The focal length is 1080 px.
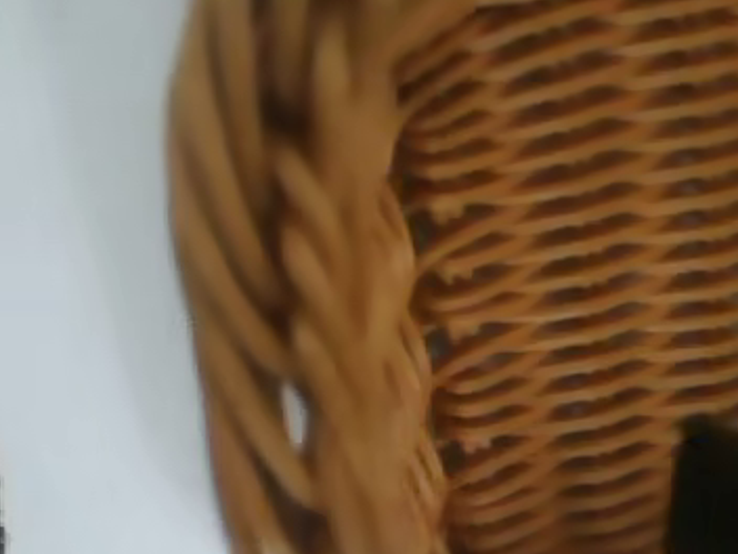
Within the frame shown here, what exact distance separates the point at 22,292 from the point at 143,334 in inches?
0.85

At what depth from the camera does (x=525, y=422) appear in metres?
0.19

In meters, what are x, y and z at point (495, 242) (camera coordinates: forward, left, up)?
(0.175, -0.020, 0.006)

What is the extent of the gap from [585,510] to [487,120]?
0.251ft

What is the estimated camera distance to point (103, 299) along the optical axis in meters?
0.18

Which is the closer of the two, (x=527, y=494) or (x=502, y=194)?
(x=502, y=194)

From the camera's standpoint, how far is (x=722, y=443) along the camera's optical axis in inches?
4.48

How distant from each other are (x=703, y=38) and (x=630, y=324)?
0.05 meters

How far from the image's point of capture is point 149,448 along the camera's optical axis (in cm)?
19.4

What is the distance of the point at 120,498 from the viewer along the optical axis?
196 mm

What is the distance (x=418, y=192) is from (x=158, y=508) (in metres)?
0.08

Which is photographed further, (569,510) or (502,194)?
(569,510)

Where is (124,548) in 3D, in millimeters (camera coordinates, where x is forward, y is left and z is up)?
(199, 45, -50)

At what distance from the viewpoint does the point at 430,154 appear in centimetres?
17.1

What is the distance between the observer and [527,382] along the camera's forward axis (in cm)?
18.6

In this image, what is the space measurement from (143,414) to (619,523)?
89 mm

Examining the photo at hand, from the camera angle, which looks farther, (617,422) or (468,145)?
(617,422)

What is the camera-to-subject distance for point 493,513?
0.19m

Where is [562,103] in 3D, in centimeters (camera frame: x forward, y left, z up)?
(17.2, -3.1, 2.7)

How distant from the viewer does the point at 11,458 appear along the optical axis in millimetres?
189
